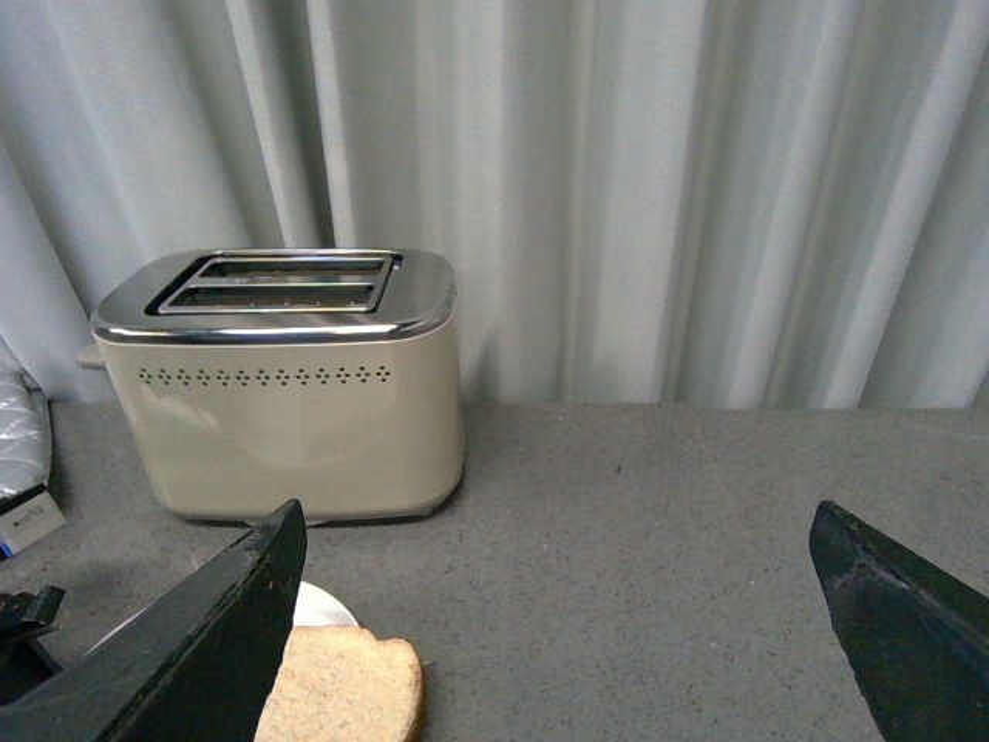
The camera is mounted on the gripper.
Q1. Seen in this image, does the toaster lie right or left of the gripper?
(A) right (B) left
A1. B

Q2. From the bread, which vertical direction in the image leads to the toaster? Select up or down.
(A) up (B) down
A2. A

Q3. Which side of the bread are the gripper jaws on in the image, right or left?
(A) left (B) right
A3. B

